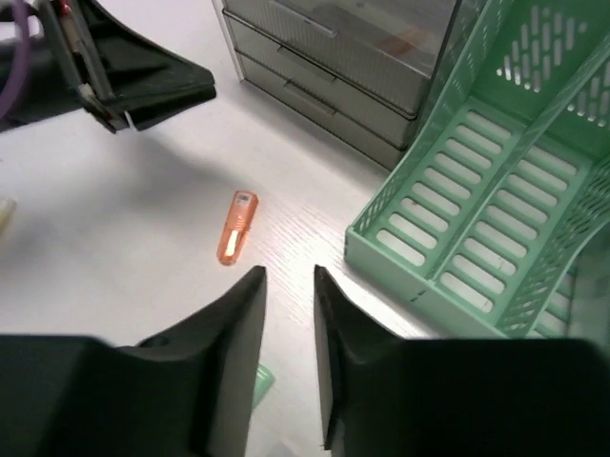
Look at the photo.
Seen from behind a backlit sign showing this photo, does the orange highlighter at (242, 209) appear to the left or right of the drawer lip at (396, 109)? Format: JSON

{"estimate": "right"}

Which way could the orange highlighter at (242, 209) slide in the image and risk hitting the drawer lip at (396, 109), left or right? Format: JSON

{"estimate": "right"}

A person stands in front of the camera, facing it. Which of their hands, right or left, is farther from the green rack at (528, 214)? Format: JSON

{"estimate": "right"}

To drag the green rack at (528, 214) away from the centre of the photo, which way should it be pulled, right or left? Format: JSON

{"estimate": "right"}

